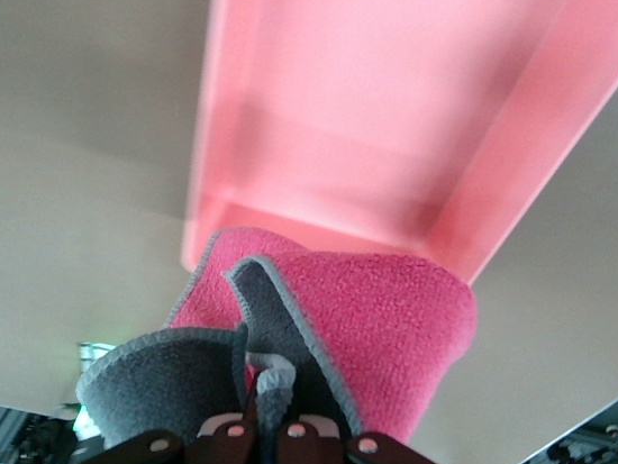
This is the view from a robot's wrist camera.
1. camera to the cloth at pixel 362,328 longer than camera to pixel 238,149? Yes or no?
No
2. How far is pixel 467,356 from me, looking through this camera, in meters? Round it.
0.58 meters
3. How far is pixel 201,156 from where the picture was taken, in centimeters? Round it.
32 centimeters
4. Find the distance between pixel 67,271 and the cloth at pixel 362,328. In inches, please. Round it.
20 inches
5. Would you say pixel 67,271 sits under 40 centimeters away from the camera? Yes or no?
No
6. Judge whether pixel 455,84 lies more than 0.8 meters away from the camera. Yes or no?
No
